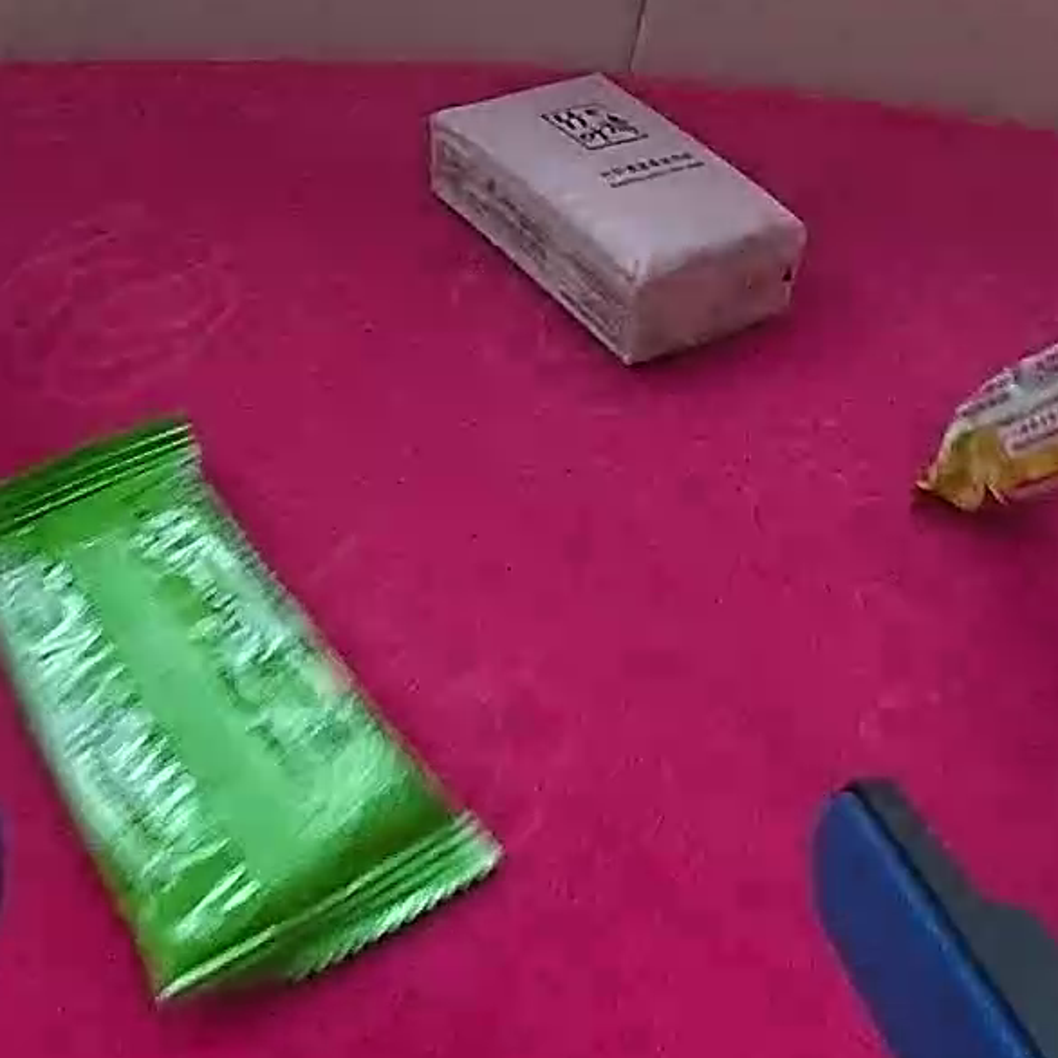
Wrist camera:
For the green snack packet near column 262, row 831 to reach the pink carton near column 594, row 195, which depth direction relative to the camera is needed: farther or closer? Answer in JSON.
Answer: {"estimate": "farther"}
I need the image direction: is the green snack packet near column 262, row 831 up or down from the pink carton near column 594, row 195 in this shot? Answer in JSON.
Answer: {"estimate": "down"}
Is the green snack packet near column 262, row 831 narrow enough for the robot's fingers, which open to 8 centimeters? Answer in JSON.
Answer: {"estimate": true}
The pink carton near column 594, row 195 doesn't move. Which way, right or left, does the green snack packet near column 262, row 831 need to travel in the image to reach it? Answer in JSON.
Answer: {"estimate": "right"}
